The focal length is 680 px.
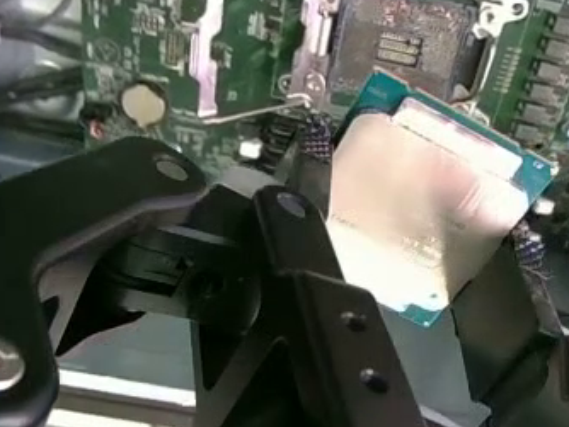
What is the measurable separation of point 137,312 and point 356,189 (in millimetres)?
57

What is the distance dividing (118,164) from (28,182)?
0.015 m

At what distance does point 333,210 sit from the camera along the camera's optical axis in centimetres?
14.7

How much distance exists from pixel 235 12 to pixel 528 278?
8.53 inches

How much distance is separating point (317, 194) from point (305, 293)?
0.040 metres

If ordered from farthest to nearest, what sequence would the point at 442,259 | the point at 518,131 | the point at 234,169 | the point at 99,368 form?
1. the point at 518,131
2. the point at 99,368
3. the point at 442,259
4. the point at 234,169

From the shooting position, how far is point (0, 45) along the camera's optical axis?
13.87 inches

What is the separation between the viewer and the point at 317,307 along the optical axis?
0.278 ft

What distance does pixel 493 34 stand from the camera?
0.969 ft

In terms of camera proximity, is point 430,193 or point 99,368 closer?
point 430,193

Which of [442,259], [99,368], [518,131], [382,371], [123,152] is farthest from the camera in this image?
[518,131]

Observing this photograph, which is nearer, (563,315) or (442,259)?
(442,259)

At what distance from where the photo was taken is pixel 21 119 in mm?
369

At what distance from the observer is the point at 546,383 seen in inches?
4.37

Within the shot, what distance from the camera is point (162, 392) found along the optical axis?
0.229 meters

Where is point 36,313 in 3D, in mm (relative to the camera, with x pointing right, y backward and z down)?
(-25, -71, 10)

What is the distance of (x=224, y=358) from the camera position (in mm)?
107

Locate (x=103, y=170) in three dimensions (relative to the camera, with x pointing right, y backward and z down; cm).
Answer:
(-2.5, -9.9, -0.6)

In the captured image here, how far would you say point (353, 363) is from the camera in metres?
0.078

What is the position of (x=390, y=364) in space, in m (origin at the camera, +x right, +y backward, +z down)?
(0.013, -0.080, 0.018)

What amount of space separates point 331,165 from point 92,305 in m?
0.054

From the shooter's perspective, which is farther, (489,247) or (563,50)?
(563,50)

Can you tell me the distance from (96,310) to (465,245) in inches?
3.22
